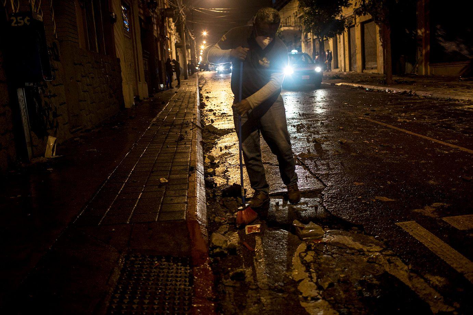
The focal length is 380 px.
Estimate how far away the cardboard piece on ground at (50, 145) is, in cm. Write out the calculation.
Edges: (51, 135), (49, 158)
True size: about 37.0 cm
Size in pixels = sqrt((51 - 49)^2 + (158 - 135)^2) = 23 px
Distance from the camera = focal length * true size / size in pixels = 380 * 37.0 / 23 = 611.3 cm
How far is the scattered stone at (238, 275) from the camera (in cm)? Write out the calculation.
Edges: (229, 275), (245, 275)
True size: about 11.2 cm
Size in pixels = 245 - 229 = 16 px
Distance from the camera = focal length * true size / size in pixels = 380 * 11.2 / 16 = 266.0 cm
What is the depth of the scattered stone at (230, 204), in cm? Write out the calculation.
Edges: (221, 203), (238, 203)
True size: about 18.7 cm
Size in pixels = 238 - 221 = 17 px
Distance from the camera = focal length * true size / size in pixels = 380 * 18.7 / 17 = 418.0 cm
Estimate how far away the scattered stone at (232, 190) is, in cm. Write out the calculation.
Edges: (221, 189), (246, 191)
True size: about 29.2 cm
Size in pixels = sqrt((246 - 221)^2 + (191 - 189)^2) = 25 px
Distance from the camera = focal length * true size / size in pixels = 380 * 29.2 / 25 = 443.8 cm
